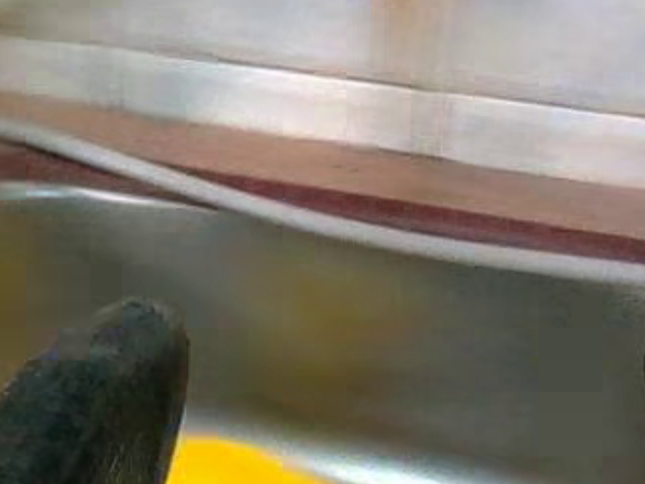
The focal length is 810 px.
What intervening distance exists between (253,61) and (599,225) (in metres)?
0.204

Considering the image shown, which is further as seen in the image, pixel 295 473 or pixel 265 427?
pixel 265 427

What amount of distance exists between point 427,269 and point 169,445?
0.910 ft

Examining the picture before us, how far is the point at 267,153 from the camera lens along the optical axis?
0.437 m

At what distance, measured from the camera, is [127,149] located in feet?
1.424

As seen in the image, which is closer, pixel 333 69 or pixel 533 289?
pixel 533 289

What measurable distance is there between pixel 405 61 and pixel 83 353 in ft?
1.201

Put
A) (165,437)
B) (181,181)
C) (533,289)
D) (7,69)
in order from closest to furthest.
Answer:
(165,437)
(533,289)
(181,181)
(7,69)

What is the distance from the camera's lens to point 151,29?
1.494 ft

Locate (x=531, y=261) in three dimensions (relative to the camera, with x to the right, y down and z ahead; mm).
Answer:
(90, 9, 345)

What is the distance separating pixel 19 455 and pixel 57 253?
365mm

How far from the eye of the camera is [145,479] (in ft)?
0.278

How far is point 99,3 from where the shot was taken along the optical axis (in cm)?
45.7

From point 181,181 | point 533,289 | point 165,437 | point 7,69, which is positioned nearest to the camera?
point 165,437

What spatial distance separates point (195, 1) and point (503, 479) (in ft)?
0.982

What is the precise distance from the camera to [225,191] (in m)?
0.392

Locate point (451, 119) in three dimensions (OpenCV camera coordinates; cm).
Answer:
(6.8, -6.5, 42.9)

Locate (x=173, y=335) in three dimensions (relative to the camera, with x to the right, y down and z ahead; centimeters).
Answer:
(-1.9, 1.2, 10.2)

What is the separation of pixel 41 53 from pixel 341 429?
10.95 inches

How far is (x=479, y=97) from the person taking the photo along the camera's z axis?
42.1 centimetres

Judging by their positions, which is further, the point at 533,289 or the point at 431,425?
the point at 431,425

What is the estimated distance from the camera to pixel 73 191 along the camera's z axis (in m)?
0.404

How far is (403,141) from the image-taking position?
1.448 feet
